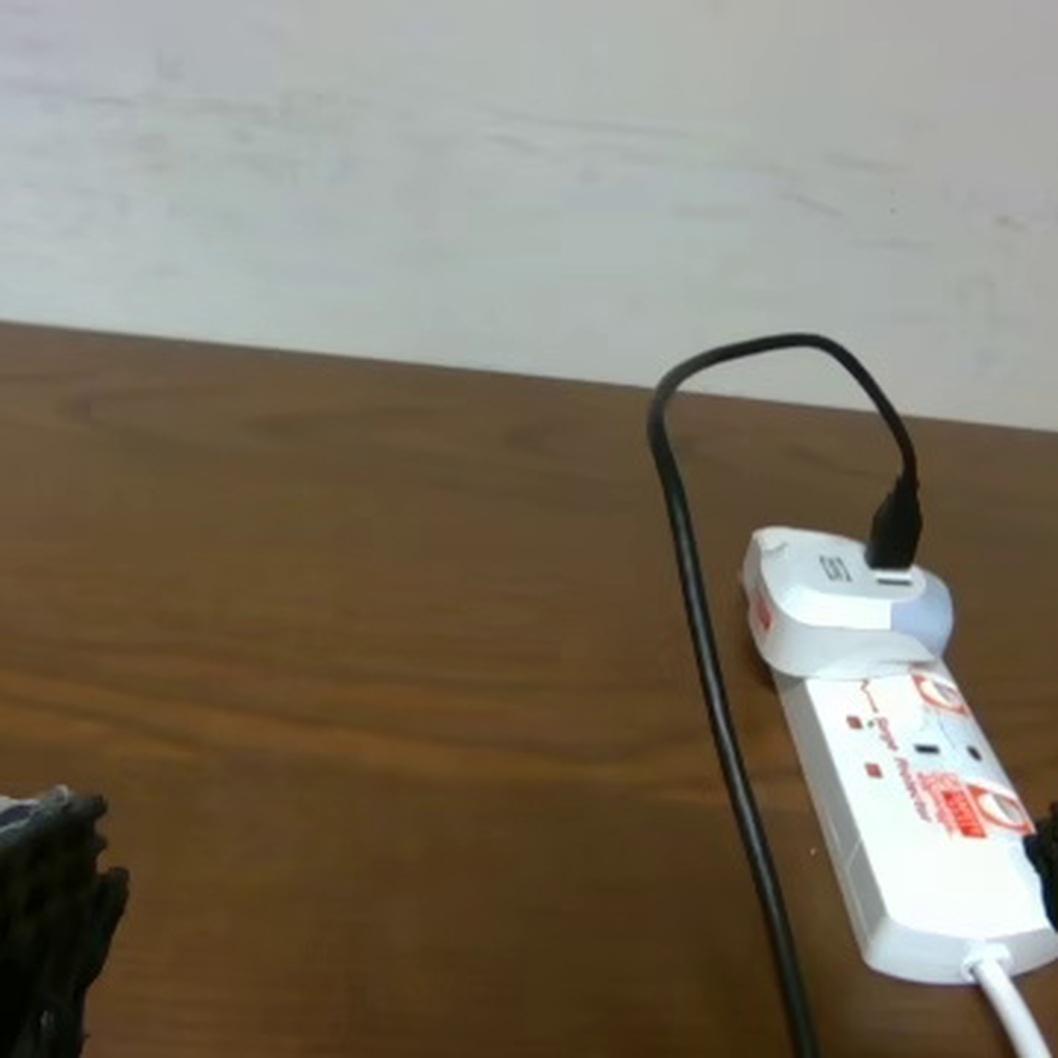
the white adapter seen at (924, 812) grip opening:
7 centimeters
